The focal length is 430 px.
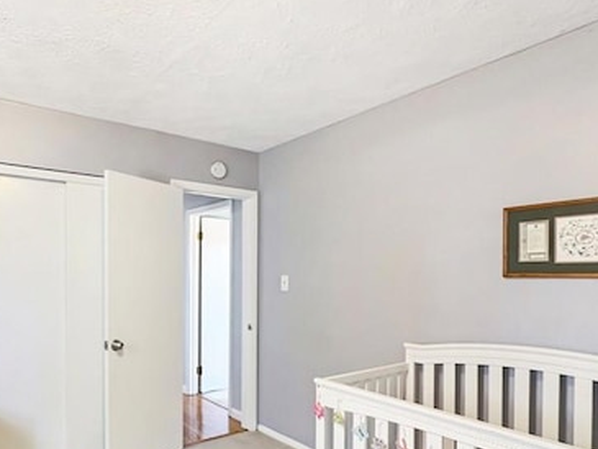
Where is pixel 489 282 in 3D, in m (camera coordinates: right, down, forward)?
(0.88, 0.30, 2.30)

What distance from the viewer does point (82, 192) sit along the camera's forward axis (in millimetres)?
2630

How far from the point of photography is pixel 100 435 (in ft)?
8.41

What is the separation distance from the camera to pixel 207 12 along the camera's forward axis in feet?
5.77

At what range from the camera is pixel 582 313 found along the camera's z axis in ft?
6.64

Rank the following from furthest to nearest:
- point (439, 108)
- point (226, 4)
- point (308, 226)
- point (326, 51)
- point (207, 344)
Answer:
point (207, 344) > point (308, 226) > point (439, 108) > point (326, 51) > point (226, 4)

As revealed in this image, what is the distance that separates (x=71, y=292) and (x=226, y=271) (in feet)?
7.40

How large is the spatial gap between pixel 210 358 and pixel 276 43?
345cm

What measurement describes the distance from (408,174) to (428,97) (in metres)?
0.41

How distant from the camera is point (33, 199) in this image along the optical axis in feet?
8.02

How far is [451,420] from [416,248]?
117 cm

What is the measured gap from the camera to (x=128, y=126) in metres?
2.88

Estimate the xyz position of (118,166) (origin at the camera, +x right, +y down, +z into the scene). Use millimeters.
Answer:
(-1228, -391, 2802)

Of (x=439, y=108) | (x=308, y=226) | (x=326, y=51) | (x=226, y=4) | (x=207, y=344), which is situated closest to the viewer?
(x=226, y=4)

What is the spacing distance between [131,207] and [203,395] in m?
2.57

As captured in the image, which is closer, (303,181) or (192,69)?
(192,69)

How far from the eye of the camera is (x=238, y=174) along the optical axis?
3.51 m

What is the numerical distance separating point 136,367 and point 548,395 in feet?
7.08

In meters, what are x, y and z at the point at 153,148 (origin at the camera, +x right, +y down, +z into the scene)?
(-1.05, -0.53, 2.99)

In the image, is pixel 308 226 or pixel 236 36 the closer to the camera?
pixel 236 36

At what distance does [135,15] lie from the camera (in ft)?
5.65

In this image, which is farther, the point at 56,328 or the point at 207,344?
the point at 207,344

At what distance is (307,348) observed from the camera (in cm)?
310
